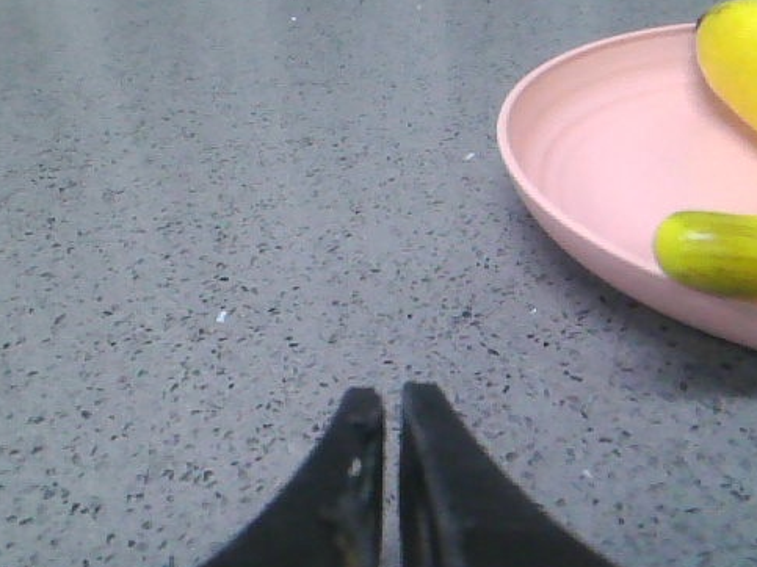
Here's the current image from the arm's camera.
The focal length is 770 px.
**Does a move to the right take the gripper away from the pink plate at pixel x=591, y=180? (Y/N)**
N.

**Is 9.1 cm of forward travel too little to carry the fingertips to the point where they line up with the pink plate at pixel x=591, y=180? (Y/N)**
Y.

